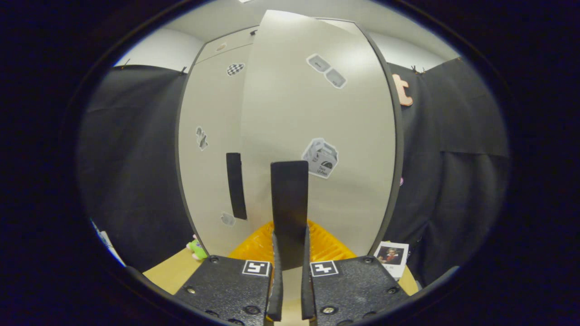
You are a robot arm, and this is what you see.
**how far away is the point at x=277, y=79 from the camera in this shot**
4.4 in

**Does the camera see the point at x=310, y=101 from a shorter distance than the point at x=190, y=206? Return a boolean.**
true

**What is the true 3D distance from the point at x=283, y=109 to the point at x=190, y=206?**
6.3 in

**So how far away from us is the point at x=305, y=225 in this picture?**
3.9 in

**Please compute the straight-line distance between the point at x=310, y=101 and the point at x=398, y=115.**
3.8 in

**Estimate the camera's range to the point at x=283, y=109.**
4.5 in

